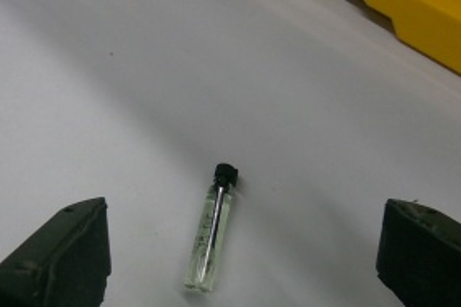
(1) Planning a pinch grasp on the vial: how wide is it (mm)? Roughly is fine.
Solution: 10
(2) Need to know how long the vial is before moving on. Measure in mm. Roughly is fine.
Solution: 51
(3) Can you estimate how far the black cap near (x=227, y=171) is from the vial near (x=199, y=278) (mm)? Roughly is fine.
Solution: 44
